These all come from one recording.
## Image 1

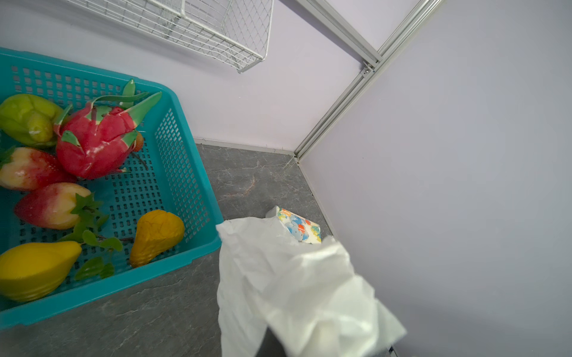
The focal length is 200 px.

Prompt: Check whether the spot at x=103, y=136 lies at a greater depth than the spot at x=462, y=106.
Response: no

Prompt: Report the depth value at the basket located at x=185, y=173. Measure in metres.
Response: 0.378

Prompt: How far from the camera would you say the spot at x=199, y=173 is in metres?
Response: 0.358

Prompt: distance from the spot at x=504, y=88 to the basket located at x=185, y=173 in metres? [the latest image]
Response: 0.686

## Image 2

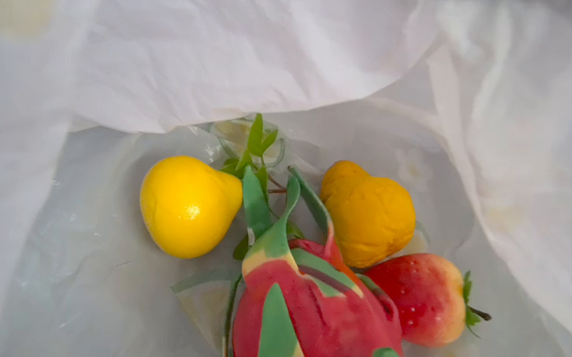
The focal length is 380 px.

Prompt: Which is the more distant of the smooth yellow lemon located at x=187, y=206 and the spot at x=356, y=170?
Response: spot at x=356, y=170

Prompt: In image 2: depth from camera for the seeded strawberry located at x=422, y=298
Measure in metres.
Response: 0.236

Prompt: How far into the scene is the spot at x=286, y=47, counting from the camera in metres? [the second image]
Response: 0.119

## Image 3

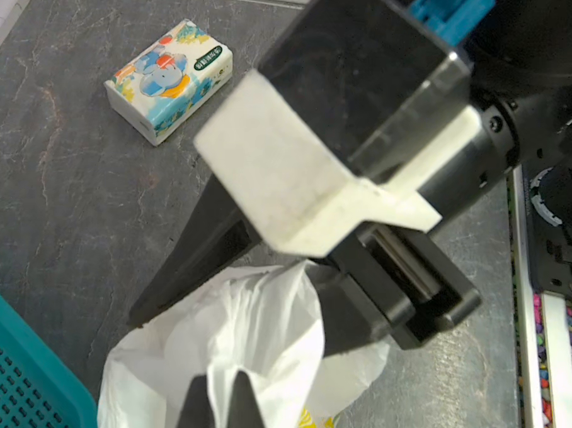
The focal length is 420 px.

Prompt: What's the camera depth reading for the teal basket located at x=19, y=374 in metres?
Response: 0.408

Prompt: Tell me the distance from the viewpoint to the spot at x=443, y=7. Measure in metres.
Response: 0.088

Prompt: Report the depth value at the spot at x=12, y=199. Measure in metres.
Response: 0.471

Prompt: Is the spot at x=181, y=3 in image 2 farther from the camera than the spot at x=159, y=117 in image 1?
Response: no

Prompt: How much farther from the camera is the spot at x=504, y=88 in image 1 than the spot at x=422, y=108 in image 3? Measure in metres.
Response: 0.358

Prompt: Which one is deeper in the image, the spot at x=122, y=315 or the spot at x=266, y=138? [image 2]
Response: spot at x=266, y=138

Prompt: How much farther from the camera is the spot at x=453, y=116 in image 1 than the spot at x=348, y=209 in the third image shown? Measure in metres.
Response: 0.405

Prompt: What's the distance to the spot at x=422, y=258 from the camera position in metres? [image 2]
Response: 0.255

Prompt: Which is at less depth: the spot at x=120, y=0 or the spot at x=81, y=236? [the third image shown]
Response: spot at x=81, y=236

